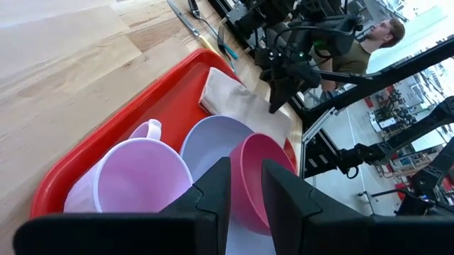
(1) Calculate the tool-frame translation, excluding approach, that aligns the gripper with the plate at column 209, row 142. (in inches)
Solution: In the end effector's frame, pointing the fingers straight at the plate at column 209, row 142 calls for a shift of 1.7 in to the left and 3.7 in down.
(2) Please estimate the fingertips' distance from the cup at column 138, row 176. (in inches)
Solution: The fingertips are 6.8 in from the cup at column 138, row 176.
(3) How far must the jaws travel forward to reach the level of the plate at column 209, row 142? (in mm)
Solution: Still 253 mm.
